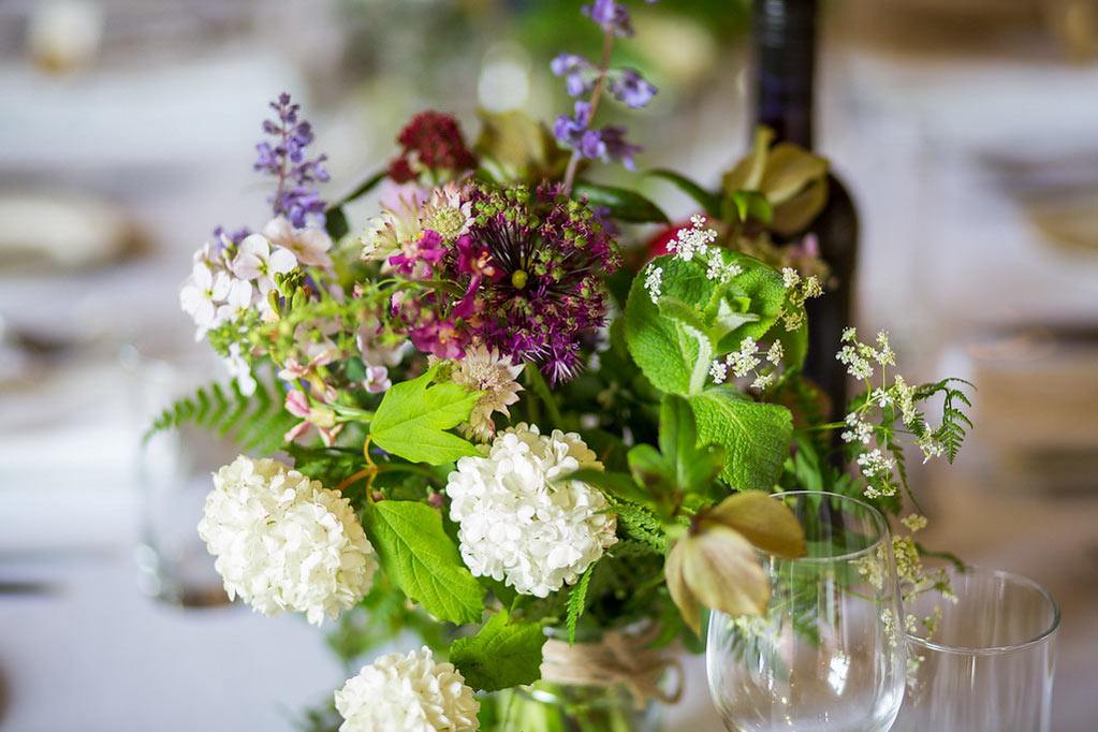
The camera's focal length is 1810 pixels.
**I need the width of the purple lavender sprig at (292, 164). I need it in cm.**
about 2.6 cm

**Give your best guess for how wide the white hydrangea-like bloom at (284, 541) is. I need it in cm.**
about 5.9 cm

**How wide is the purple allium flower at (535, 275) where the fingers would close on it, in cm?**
about 6.4 cm

